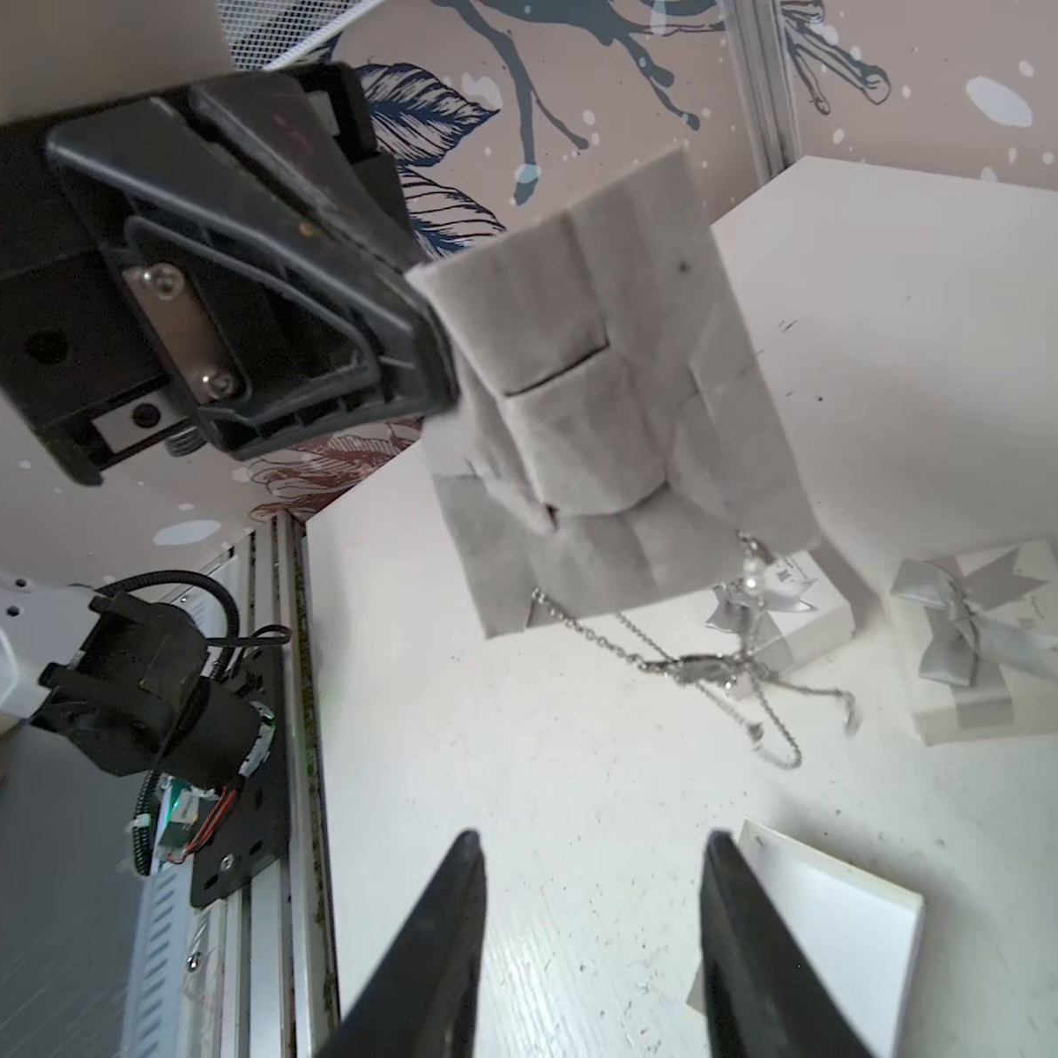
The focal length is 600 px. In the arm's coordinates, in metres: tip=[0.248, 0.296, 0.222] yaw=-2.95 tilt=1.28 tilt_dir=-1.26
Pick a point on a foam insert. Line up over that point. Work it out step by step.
Foam insert: pixel (601, 413)
Spot straight below the gripper: (794, 1048)
Error right in the image ≈ 0.019 m (measured parallel to the ground, though from here the point appears left of the landing spot)
Error up in the image ≈ 0.046 m
Image right, in the arm's axes = (cos(yaw), sin(yaw)) = (cos(-2.95), sin(-2.95)) = (-0.982, -0.190)
Image up, in the arm's axes = (-sin(yaw), cos(yaw)) = (0.190, -0.982)
Move = error right * image right + error up * image up = 0.019 * (-0.982, -0.190) + 0.046 * (0.190, -0.982) = (-0.010, -0.049) m
Goal = tip + move = (0.248, 0.296) + (-0.010, -0.049) = (0.238, 0.247) m
Distance to move = sqrt((-0.010)^2 + (-0.049)^2) = 0.050 m
Lined up to begin with (within 0.02 m)? 0.050 >= 0.02, so no
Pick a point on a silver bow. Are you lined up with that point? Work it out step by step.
Silver bow: pixel (1002, 642)
Spot straight below the gripper: (794, 1048)
Error right in the image ≈ 0.122 m
Error up in the image ≈ 0.117 m
Image right, in the arm's axes = (cos(yaw), sin(yaw)) = (cos(-2.95), sin(-2.95)) = (-0.982, -0.190)
Image up, in the arm's axes = (-sin(yaw), cos(yaw)) = (0.190, -0.982)
Move = error right * image right + error up * image up = 0.122 * (-0.982, -0.190) + 0.117 * (0.190, -0.982) = (-0.098, -0.138) m
Goal = tip + move = (0.248, 0.296) + (-0.098, -0.138) = (0.150, 0.158) m
Distance to move = sqrt((-0.098)^2 + (-0.138)^2) = 0.169 m
Lined up (within 0.02 m)? 0.169 >= 0.02, so no
